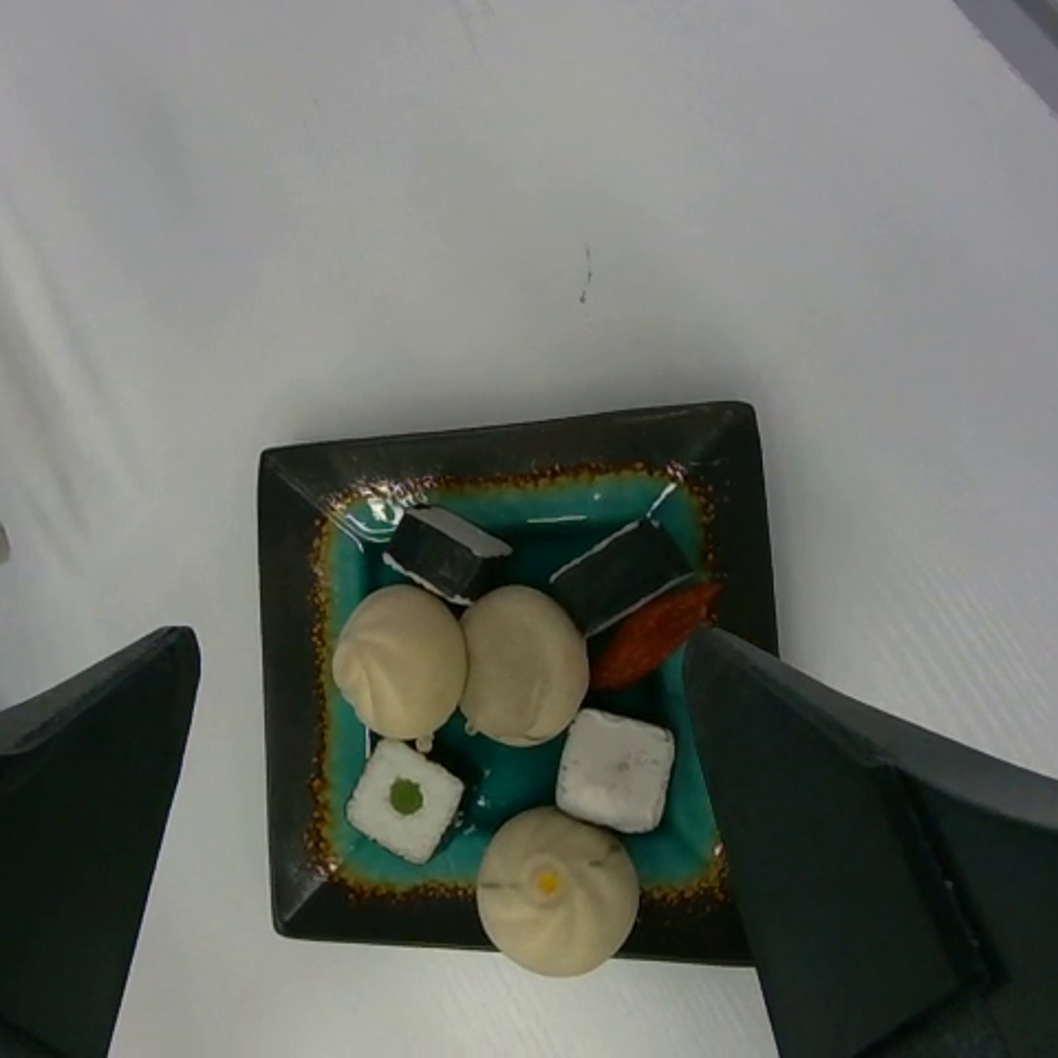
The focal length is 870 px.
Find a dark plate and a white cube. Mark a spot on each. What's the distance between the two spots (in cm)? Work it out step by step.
Dark plate: at (554, 486), depth ≈ 34.7 cm
White cube: at (618, 761), depth ≈ 31.5 cm
Gap across the image ≈ 10.4 cm
Depth gap = 34.7 - 31.5 = 3.2 cm
Total distance = sqrt(gap across the image^2 + depth gap^2) = sqrt(10.4^2 + 3.2^2) = 10.9 cm
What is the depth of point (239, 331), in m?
0.415
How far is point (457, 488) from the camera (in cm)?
35.8
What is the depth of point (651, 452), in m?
0.333
